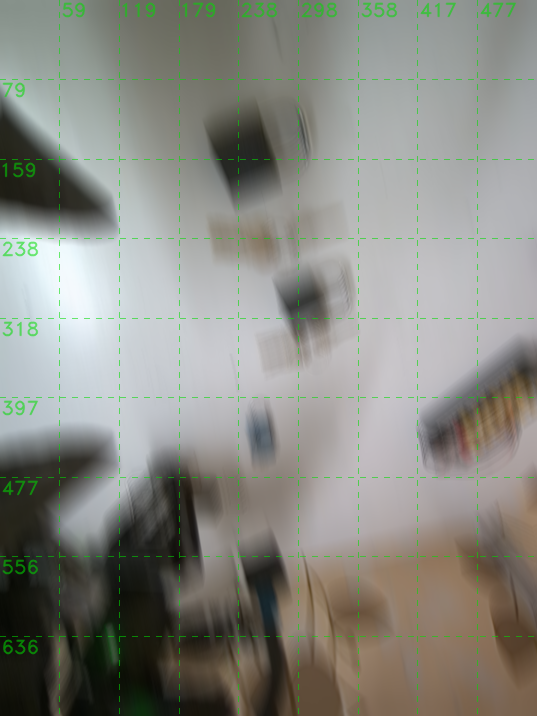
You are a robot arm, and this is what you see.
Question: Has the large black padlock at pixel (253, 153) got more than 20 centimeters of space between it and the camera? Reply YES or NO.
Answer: NO.

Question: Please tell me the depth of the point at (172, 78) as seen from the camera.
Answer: The distance between the lens and the point at (172, 78) is 13.6 centimeters.

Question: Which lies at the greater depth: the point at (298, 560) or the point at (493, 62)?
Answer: Ranking the point at (298, 560) and the point at (493, 62) by depth, the farther comes out as the point at (298, 560).

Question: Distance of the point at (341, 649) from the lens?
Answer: Looking through the camera, the point at (341, 649) is about 59.9 centimeters away.

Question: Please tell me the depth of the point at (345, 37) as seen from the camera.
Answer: In camera coordinates, the point at (345, 37) has a depth of 13.6 centimeters.

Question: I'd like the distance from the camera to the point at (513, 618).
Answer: The picture puts the point at (513, 618) at a depth of 62.8 centimeters.

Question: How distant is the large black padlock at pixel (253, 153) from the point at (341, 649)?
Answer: The distance of the point at (341, 649) from the large black padlock at pixel (253, 153) is about 79.8 centimeters.

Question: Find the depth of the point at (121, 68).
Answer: From the viewpoint of this photo, the point at (121, 68) is 13.1 centimeters away.

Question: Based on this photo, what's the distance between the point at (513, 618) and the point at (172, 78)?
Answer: A straight line from the point at (513, 618) to the point at (172, 78) would be 95.1 centimeters long.

